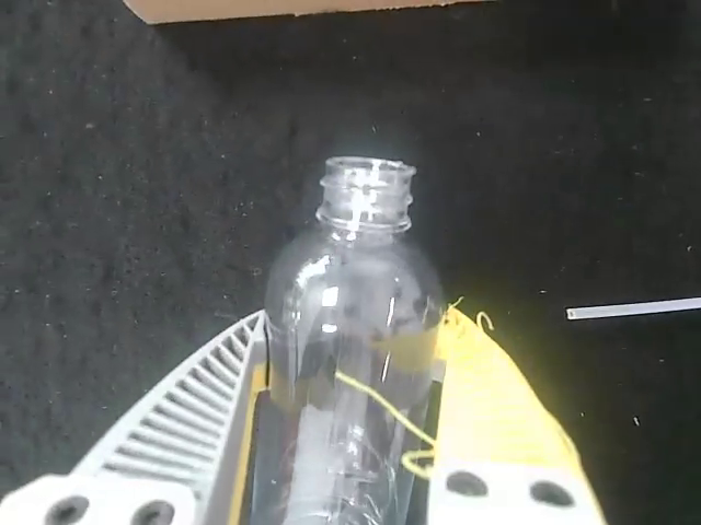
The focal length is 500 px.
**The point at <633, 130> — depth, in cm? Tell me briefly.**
From the lens, the point at <633, 130> is about 17.0 centimetres away.

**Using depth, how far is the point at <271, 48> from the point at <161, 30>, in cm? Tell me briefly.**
The point at <271, 48> and the point at <161, 30> sit about 4.0 centimetres from each other.

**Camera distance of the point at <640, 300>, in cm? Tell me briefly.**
The point at <640, 300> has a depth from the camera of 17.1 centimetres.

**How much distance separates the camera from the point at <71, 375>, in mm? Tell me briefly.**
In this image, the depth of the point at <71, 375> is roughly 183 millimetres.

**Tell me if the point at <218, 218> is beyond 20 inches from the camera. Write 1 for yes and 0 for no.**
0

